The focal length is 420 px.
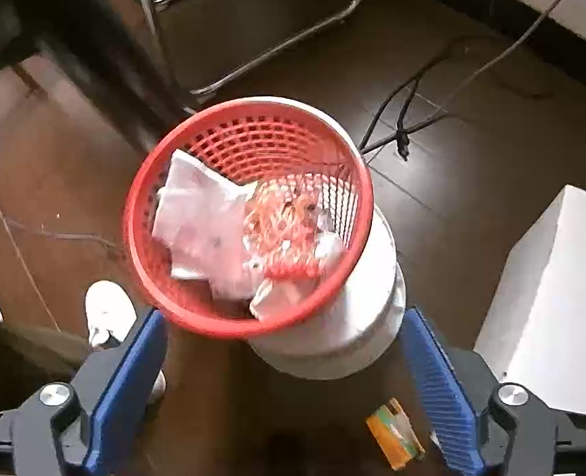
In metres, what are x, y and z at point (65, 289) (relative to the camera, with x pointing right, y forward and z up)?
(-0.512, 0.843, -0.125)

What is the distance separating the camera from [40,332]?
0.464 m

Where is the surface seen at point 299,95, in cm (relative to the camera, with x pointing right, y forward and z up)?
(1.5, 86.7, 30.6)

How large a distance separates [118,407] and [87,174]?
3.220 ft

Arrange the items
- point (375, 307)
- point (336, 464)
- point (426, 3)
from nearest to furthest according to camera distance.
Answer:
point (375, 307)
point (336, 464)
point (426, 3)

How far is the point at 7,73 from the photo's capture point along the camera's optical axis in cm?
116.3

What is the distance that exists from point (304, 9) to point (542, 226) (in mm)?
820

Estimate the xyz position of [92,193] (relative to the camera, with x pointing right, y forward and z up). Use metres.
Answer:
(-0.474, 0.906, 0.099)

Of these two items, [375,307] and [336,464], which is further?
[336,464]

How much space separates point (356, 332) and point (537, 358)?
0.199 meters

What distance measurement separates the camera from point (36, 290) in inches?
33.84

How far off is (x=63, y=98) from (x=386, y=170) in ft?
3.045

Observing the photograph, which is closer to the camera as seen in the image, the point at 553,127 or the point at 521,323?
the point at 521,323

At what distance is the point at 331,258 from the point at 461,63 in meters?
0.696

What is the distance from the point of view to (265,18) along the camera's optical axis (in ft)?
3.224

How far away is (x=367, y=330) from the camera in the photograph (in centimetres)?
45.5

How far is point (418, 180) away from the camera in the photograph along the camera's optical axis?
758 millimetres

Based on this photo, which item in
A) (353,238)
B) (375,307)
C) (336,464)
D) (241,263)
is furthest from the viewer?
(336,464)

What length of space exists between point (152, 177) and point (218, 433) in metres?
0.513

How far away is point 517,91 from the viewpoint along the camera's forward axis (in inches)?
30.31

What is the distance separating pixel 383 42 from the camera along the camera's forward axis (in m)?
0.869

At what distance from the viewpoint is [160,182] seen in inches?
14.60
